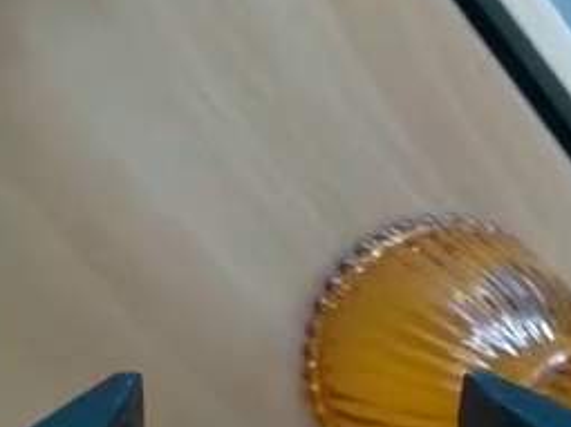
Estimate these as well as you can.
The camera's distance to pixel (155, 376) comes out to 16.4 centimeters.
Pixel (106, 112) appears at a camera distance of 16.2 centimeters.
The Euclidean distance from pixel (254, 318) to pixel (195, 164) measures 3.8 centimeters.
The camera is separated from pixel (258, 54) by 16.8 centimeters.
Looking through the camera, pixel (348, 323) is about 16.3 centimeters away.
